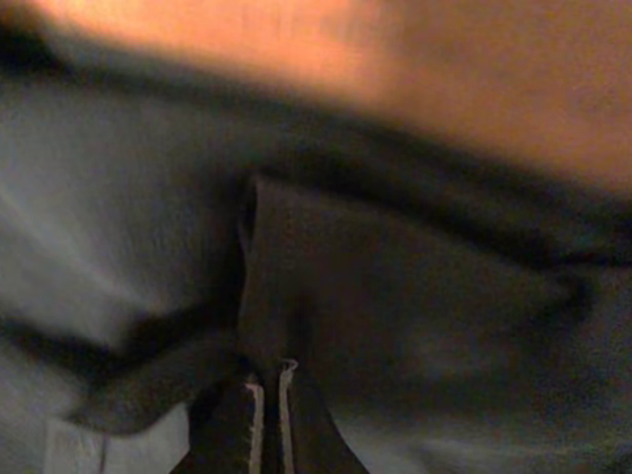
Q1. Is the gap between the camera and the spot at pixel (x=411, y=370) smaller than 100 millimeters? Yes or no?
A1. no

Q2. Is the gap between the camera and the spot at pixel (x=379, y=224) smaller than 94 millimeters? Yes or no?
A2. no

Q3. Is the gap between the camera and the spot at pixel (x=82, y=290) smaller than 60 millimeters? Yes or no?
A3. no

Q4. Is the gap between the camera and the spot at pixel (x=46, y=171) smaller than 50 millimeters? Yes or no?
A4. no

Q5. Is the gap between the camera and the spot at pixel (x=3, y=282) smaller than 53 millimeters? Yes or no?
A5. no

